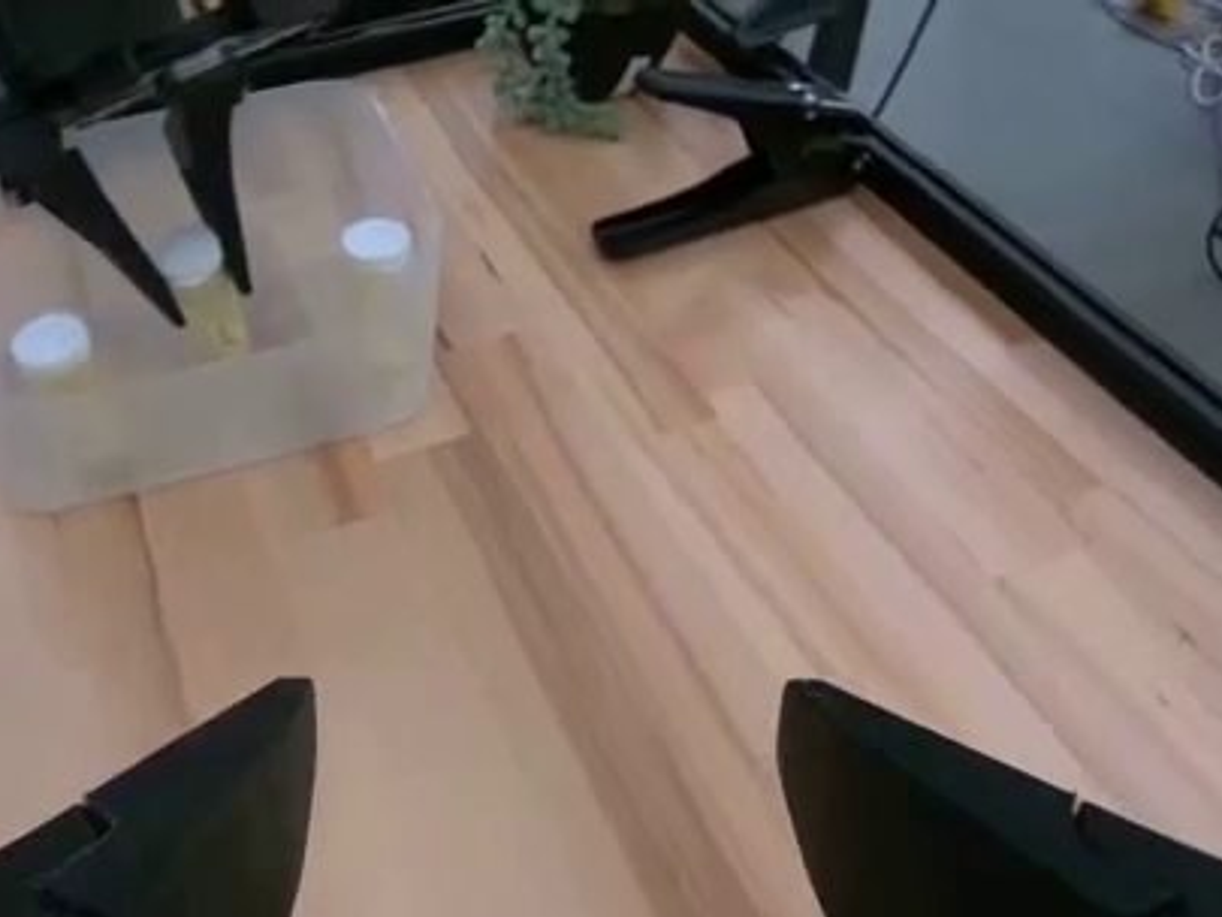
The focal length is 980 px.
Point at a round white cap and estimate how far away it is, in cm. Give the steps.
Location: (55, 342)
Opposite edges: (14, 352), (87, 334)
Span in the image = √((87 − 14)² + (352 − 334)²) = 75 px
Real span ≈ 2.5 cm
Distance from the camera = focal length × real span / span in the image = 980 × 2.5 / 75 = 32.7 cm
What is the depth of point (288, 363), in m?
0.36
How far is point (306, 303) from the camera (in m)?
0.45
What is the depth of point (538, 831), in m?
0.30
